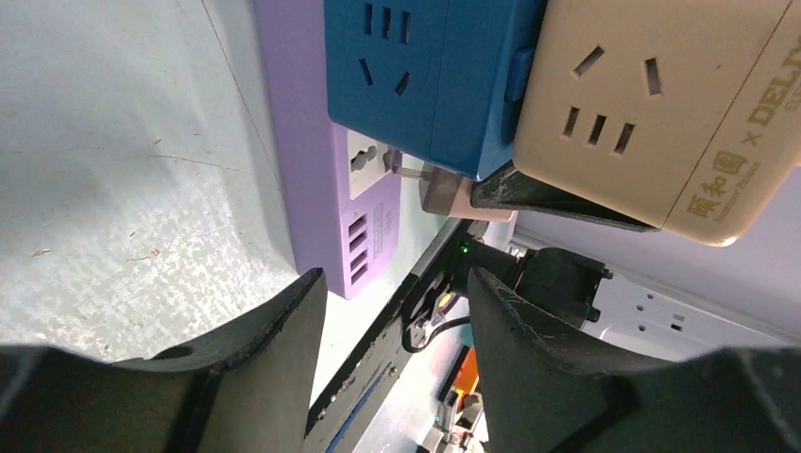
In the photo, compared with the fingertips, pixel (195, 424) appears lower.
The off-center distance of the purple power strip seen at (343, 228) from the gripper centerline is 23 mm to the left.
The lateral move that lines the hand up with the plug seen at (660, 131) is 60 mm to the right.
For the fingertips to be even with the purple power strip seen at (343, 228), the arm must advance 29 mm.
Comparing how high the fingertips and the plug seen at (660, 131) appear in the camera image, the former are lower.
